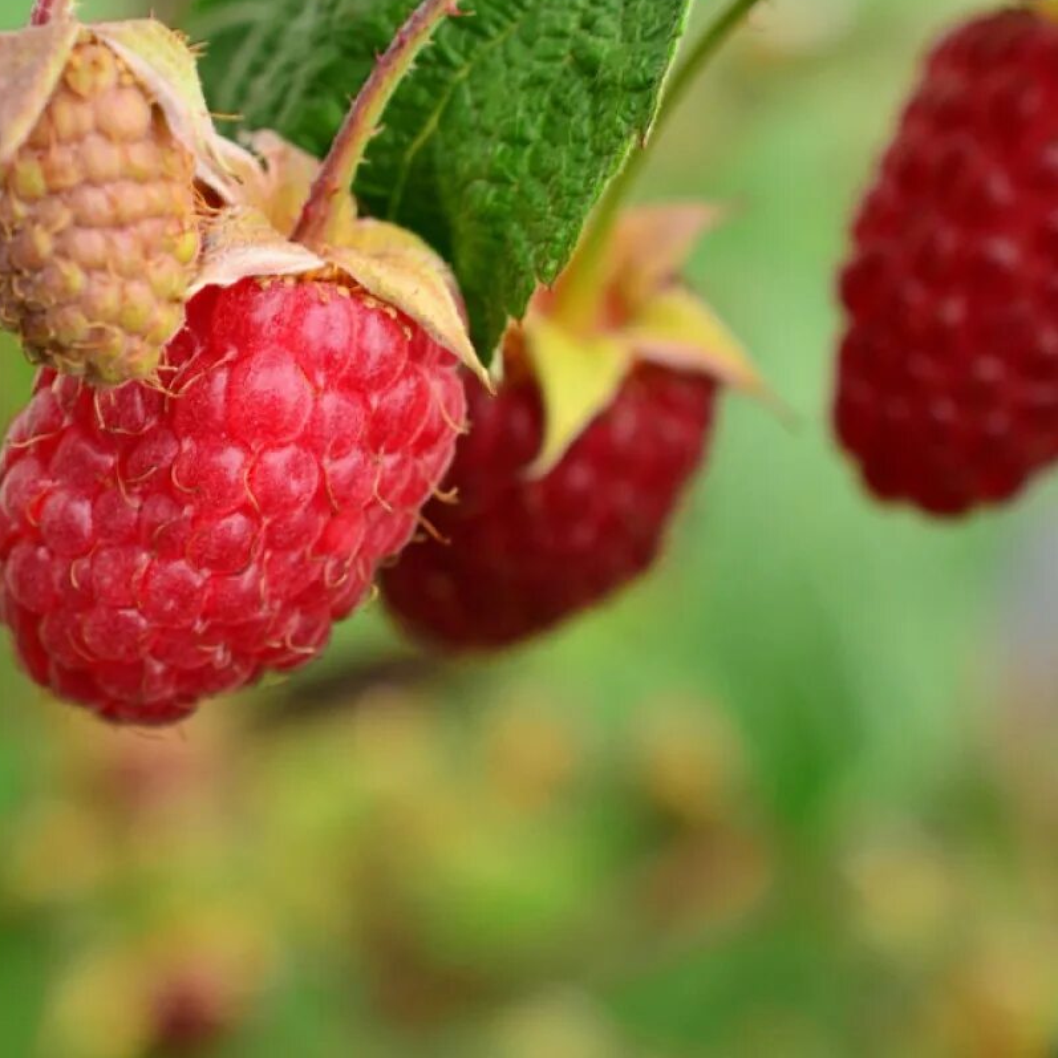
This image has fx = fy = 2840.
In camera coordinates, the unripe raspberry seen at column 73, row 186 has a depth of 11 cm.
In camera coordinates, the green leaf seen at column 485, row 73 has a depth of 13 cm.
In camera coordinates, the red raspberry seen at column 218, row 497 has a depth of 13 cm.
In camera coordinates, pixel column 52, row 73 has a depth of 11 cm.
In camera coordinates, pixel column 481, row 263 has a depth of 13 cm.
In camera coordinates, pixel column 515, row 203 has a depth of 13 cm.
